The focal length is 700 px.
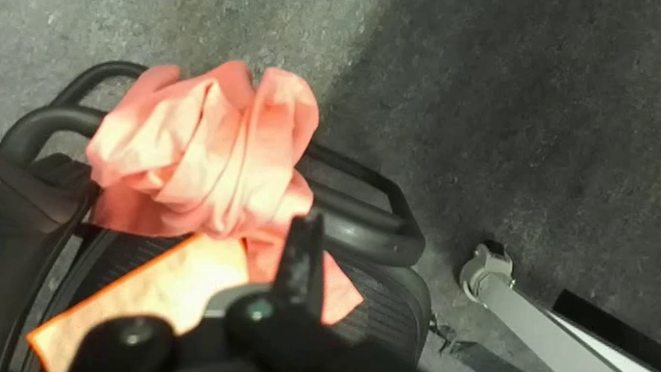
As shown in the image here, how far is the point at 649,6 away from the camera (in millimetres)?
1309

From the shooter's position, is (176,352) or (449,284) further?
(449,284)

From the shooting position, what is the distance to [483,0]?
128.0 centimetres

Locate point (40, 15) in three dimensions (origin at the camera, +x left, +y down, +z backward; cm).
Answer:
(49.8, -29.5, -123.6)

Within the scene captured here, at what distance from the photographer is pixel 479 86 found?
1298 millimetres

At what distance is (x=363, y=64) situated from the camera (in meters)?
1.279

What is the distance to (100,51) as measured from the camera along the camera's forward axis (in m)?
1.251

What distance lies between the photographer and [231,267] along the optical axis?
829mm

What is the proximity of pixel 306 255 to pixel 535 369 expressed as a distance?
1.344 meters

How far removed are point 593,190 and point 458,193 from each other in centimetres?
26.7

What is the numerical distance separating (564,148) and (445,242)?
11.49 inches

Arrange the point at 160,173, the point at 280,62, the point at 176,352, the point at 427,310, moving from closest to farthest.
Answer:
the point at 176,352 < the point at 160,173 < the point at 427,310 < the point at 280,62

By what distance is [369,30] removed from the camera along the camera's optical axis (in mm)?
1271

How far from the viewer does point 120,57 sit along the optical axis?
125.4cm

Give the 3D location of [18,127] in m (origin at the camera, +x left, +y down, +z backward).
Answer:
(0.250, -0.048, -0.583)

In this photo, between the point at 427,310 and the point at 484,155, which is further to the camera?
the point at 484,155

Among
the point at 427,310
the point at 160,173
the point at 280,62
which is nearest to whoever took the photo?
the point at 160,173

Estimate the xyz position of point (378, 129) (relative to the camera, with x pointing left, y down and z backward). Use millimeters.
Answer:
(-89, -105, -1297)

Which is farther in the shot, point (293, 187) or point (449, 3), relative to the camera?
point (449, 3)

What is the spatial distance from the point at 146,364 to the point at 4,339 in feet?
2.457

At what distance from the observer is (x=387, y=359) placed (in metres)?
0.097

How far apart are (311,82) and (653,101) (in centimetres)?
66.5

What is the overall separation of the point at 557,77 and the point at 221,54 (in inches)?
24.71
